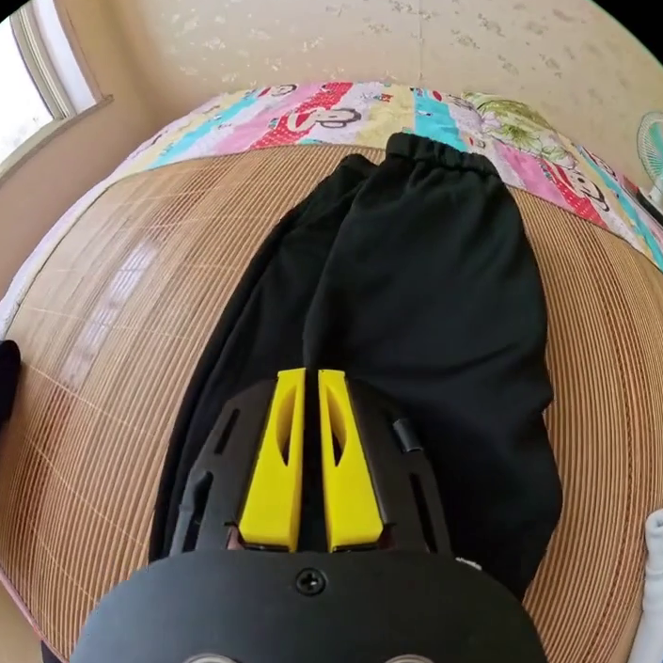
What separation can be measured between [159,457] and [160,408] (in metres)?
0.041

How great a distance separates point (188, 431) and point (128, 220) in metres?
0.416

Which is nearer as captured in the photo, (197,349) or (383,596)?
(383,596)

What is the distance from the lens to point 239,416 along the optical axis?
0.088 meters

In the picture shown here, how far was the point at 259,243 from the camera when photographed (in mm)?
272

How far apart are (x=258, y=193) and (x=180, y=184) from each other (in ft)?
0.623

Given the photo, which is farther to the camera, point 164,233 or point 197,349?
point 164,233

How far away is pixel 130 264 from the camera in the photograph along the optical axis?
286mm

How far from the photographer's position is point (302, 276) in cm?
20.6

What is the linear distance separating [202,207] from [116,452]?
328 millimetres

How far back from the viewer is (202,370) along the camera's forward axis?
17.8cm

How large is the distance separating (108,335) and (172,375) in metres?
0.121

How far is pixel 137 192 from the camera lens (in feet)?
1.358

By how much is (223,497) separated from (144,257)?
348 mm

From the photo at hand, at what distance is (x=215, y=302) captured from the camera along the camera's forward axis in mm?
232

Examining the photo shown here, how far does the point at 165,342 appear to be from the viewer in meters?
0.214

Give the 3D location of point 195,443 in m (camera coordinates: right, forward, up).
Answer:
(-0.091, 0.149, -0.072)

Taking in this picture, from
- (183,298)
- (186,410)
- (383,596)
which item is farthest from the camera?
(183,298)

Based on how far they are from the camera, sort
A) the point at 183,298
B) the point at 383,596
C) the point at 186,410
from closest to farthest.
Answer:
the point at 383,596, the point at 186,410, the point at 183,298

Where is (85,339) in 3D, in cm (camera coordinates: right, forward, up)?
(-29.2, 22.9, 0.5)

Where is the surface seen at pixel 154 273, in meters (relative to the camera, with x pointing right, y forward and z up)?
(-0.206, 0.268, 0.077)

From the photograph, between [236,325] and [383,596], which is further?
[236,325]

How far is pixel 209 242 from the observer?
0.929 feet
